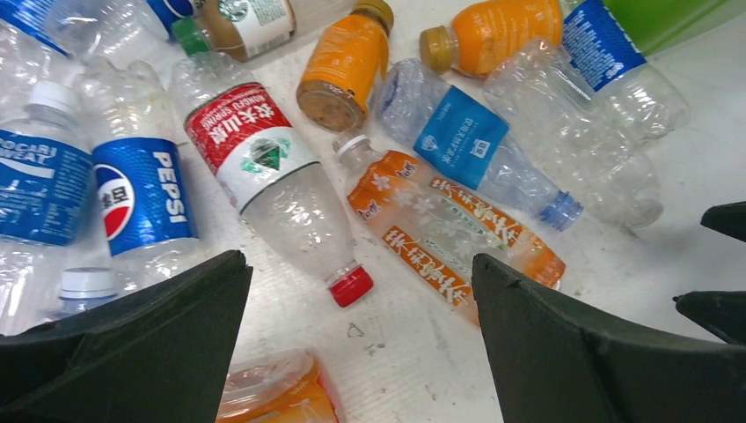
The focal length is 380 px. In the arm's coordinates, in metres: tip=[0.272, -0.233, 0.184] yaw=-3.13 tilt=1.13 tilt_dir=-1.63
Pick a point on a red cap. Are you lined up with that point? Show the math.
Red cap: pixel (353, 285)
Going straight down, the gripper lands at: (340, 282)
Gap right in the image ~ 0.009 m
Gap up in the image ~ -0.003 m
Image right, in the arm's axes = (cos(yaw), sin(yaw)) = (cos(-3.13), sin(-3.13)) = (-1.000, -0.012)
Image up, in the arm's axes = (-sin(yaw), cos(yaw)) = (0.012, -1.000)
Move = gap right * image right + gap up * image up = 0.009 * (-1.000, -0.012) + (-0.003) * (0.012, -1.000) = (-0.009, 0.003) m
Target = tip + move = (0.272, -0.233) + (-0.009, 0.003) = (0.263, -0.230) m
Length of the move = sqrt((-0.009)**2 + 0.003**2) = 0.009 m
Lined up (within 0.02 m)? 0.009 < 0.02, so yes
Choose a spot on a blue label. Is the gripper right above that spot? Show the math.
Blue label: pixel (464, 131)
Going straight down, the gripper lands at: (340, 282)
Gap right in the image ~ 0.104 m
Gap up in the image ~ 0.129 m
Image right, in the arm's axes = (cos(yaw), sin(yaw)) = (cos(-3.13), sin(-3.13)) = (-1.000, -0.012)
Image up, in the arm's axes = (-sin(yaw), cos(yaw)) = (0.012, -1.000)
Move = gap right * image right + gap up * image up = 0.104 * (-1.000, -0.012) + 0.129 * (0.012, -1.000) = (-0.102, -0.130) m
Target = tip + move = (0.272, -0.233) + (-0.102, -0.130) = (0.170, -0.363) m
Length of the move = sqrt((-0.102)**2 + (-0.130)**2) = 0.165 m
Lined up (within 0.02 m)? 0.165 >= 0.02, so no
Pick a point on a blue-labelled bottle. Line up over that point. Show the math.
Blue-labelled bottle: pixel (149, 219)
Going straight down, the gripper lands at: (340, 282)
Gap right in the image ~ -0.132 m
Gap up in the image ~ 0.039 m
Image right, in the arm's axes = (cos(yaw), sin(yaw)) = (cos(-3.13), sin(-3.13)) = (-1.000, -0.012)
Image up, in the arm's axes = (-sin(yaw), cos(yaw)) = (0.012, -1.000)
Move = gap right * image right + gap up * image up = -0.132 * (-1.000, -0.012) + 0.039 * (0.012, -1.000) = (0.132, -0.037) m
Target = tip + move = (0.272, -0.233) + (0.132, -0.037) = (0.404, -0.270) m
Length of the move = sqrt(0.132**2 + (-0.037)**2) = 0.137 m
Lined up before the move (within 0.02 m)? 0.137 >= 0.02, so no
